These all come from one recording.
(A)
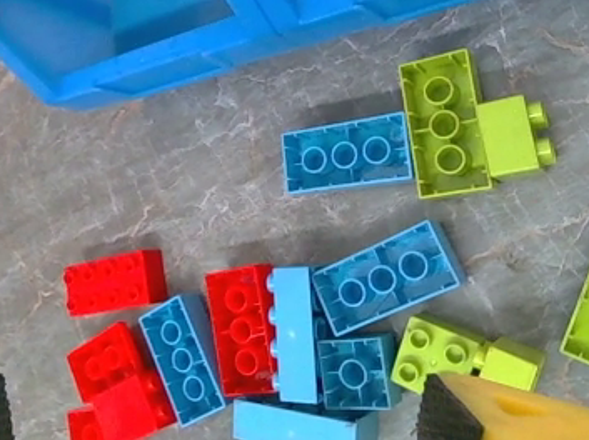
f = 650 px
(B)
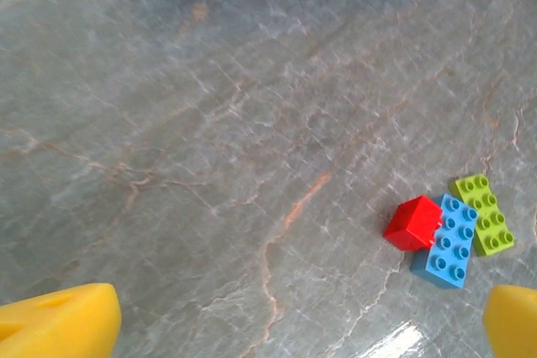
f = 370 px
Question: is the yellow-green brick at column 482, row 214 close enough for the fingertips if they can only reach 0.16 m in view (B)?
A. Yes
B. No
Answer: B

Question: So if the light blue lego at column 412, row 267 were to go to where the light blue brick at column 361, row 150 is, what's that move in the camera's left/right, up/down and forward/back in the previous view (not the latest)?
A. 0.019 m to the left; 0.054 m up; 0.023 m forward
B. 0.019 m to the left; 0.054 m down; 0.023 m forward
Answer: A

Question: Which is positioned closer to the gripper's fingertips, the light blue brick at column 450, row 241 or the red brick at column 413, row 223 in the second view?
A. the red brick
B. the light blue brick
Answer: A

